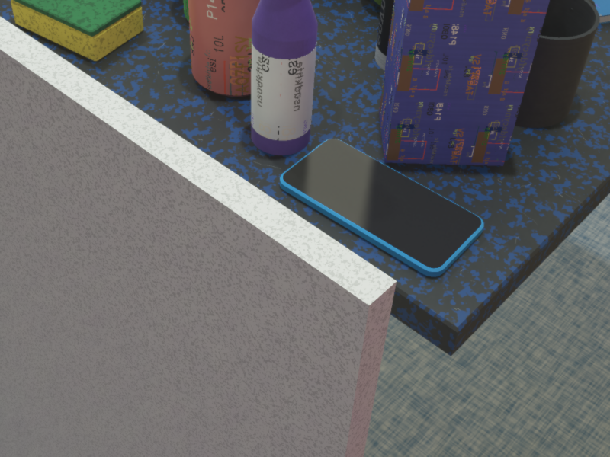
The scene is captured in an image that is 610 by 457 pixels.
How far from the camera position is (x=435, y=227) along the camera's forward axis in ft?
2.060

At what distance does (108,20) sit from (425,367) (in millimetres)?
1110

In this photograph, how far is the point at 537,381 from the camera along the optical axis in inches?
65.98

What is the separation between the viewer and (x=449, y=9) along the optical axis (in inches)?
23.15

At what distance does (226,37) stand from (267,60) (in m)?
0.075

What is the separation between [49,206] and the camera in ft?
1.937

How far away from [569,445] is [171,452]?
108.6cm

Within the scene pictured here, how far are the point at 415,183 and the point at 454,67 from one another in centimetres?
9.1

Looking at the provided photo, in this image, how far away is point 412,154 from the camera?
26.76 inches

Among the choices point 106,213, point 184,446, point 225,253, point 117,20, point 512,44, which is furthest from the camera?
point 117,20

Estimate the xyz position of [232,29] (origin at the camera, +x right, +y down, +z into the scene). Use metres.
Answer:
(-0.056, -0.154, 0.681)

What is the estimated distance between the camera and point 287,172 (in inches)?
26.00

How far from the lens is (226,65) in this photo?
705mm

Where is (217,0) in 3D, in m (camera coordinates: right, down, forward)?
(-0.066, -0.172, 0.665)

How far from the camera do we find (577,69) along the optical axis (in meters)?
0.695

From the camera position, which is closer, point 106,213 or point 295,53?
point 106,213

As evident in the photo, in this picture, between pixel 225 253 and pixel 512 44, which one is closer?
pixel 225 253

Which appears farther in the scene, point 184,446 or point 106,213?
point 184,446

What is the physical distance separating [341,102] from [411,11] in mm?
159

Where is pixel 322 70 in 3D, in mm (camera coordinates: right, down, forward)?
(15, -137, 767)

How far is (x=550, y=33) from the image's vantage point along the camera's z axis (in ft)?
2.446

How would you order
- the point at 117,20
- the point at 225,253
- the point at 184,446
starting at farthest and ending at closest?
the point at 117,20 > the point at 184,446 > the point at 225,253

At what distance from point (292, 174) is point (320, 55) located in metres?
0.168
